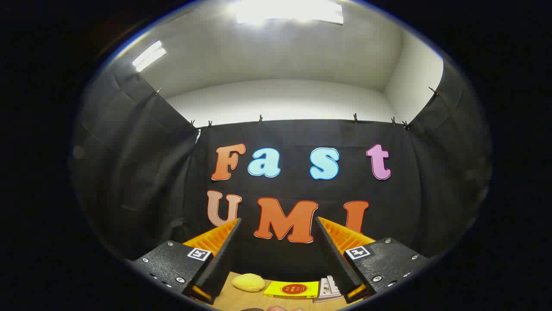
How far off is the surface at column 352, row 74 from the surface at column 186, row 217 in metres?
3.179 meters

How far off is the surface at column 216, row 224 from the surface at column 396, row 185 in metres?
1.249 meters

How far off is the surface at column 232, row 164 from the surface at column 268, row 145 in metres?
0.316 meters

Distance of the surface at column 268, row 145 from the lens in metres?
1.002 meters

